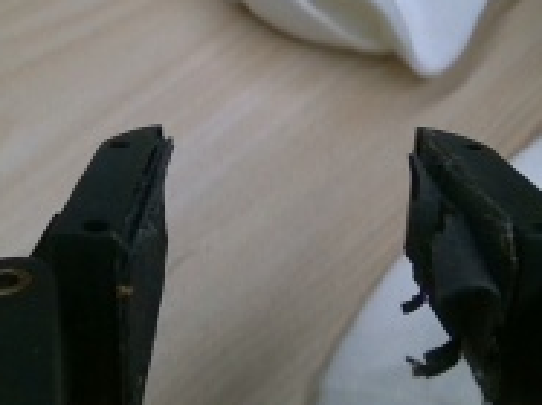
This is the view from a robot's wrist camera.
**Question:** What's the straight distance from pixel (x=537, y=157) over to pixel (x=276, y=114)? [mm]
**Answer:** I'd say 71 millimeters.

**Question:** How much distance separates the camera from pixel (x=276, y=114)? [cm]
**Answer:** Looks like 17.2 centimeters.

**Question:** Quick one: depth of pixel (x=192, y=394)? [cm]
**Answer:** It's 13.3 centimeters away.

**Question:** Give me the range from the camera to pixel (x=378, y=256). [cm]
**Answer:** The depth is 15.5 centimeters.

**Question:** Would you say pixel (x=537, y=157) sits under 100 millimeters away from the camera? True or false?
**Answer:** false

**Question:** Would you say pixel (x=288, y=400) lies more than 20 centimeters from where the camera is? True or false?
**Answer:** false

